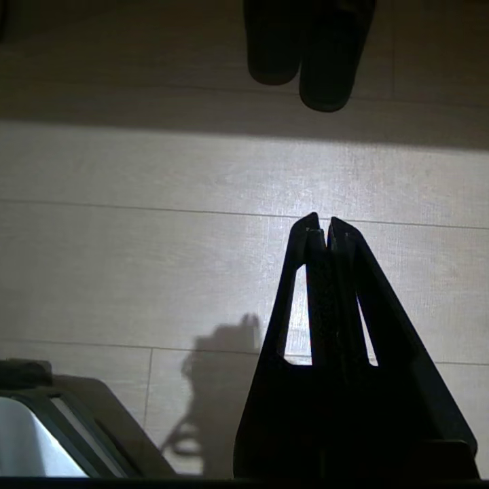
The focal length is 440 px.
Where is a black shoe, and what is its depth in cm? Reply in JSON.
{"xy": [342, 21], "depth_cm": 65.8}
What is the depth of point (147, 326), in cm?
60.5
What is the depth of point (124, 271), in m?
0.62
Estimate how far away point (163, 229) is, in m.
0.63
